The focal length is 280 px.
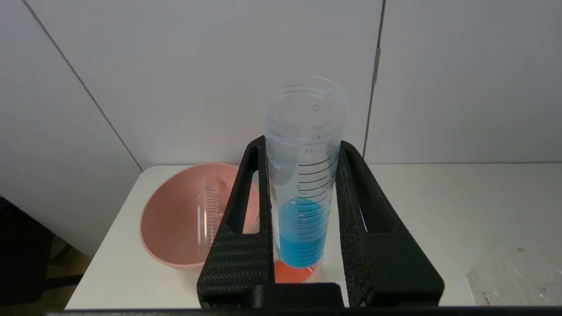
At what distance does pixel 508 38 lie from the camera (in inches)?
11.87

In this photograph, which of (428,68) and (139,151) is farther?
(139,151)

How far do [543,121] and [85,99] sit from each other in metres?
0.640

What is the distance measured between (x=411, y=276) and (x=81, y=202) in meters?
0.764

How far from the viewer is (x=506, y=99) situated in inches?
13.94

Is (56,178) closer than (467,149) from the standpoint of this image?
No

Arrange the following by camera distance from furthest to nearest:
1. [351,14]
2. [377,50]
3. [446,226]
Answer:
[446,226] → [377,50] → [351,14]

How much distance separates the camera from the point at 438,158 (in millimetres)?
438

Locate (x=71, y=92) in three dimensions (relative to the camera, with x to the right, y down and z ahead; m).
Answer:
(-0.301, -0.093, 0.410)

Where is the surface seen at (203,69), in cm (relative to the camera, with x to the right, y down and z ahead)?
(-9.5, -11.1, 36.4)

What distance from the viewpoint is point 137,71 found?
0.375 m

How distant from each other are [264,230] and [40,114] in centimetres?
53.5

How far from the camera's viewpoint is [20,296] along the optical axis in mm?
761

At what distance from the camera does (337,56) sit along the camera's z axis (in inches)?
13.21

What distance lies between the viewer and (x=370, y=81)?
1.164 feet

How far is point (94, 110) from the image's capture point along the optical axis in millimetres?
432

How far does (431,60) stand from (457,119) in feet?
0.349

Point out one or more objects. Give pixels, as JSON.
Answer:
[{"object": "emptied clear graduated tube", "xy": [209, 219]}]
